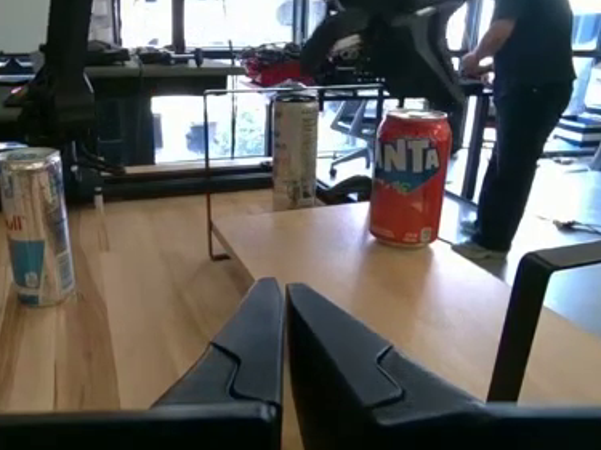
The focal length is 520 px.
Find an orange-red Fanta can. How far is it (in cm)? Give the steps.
Pixel: (409, 176)
Opposite edges: (403, 245), (417, 111)
Size in pixels = √((417 − 403)² + (245 − 111)²) = 135 px
Real size ≈ 12.4 cm
Depth = focal length × real size / size in pixels = 520 × 12.4 / 135 = 47.8 cm
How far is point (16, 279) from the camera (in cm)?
46.5
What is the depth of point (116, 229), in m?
0.648
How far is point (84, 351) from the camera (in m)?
0.408
